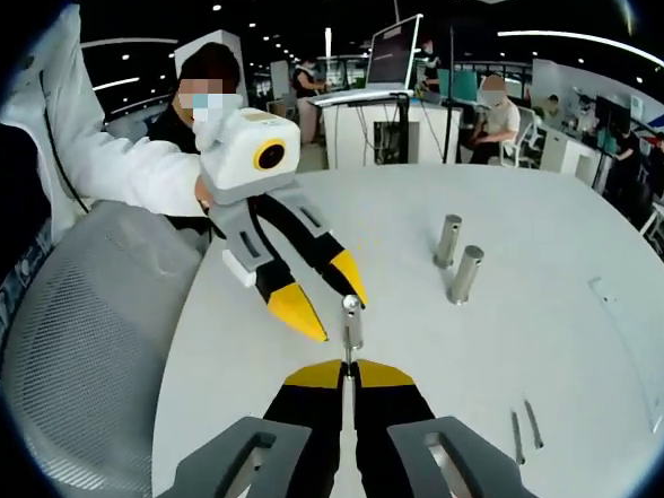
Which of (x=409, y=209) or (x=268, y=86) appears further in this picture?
(x=268, y=86)

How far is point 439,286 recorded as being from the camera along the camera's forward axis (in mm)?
244

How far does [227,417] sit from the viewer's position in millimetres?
151

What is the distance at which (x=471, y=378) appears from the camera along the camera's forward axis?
0.159 m

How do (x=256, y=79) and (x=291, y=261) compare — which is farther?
(x=256, y=79)

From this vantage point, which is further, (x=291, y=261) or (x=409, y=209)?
(x=409, y=209)

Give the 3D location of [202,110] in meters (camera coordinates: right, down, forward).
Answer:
(-0.091, -0.099, 0.131)

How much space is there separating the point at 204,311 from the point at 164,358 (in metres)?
0.086

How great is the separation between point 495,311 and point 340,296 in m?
0.171

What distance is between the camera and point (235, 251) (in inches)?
6.42

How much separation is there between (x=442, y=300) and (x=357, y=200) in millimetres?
239

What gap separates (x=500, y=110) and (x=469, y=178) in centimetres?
183.9

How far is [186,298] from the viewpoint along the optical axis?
0.915ft

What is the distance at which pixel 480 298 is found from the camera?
8.79 inches

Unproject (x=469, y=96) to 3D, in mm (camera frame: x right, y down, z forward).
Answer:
(947, -1075, 1223)

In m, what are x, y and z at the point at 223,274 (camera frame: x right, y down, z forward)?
(-0.143, 0.033, 0.292)

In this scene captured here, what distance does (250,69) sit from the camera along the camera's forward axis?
368.7 cm

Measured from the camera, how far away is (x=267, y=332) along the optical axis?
0.220m

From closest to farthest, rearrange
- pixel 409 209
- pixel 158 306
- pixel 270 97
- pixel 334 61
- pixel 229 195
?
pixel 229 195, pixel 158 306, pixel 409 209, pixel 334 61, pixel 270 97

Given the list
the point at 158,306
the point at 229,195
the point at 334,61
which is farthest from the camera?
the point at 334,61

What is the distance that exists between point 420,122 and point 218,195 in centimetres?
204.7

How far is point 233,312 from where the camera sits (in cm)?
24.3

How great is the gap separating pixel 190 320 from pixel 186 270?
89 mm
